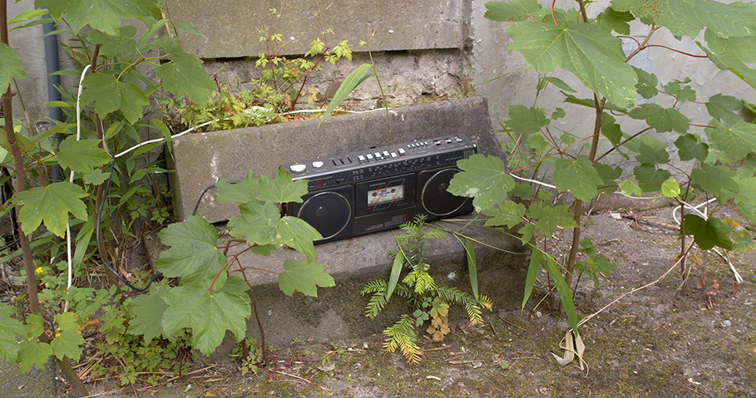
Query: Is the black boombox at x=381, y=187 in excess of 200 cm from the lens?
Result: No.
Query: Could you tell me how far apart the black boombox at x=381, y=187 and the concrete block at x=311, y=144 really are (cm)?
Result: approx 22.0 cm
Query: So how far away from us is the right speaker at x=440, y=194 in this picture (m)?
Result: The camera is 1.331 m from the right speaker at x=440, y=194.
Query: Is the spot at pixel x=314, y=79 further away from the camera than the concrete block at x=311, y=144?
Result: Yes.
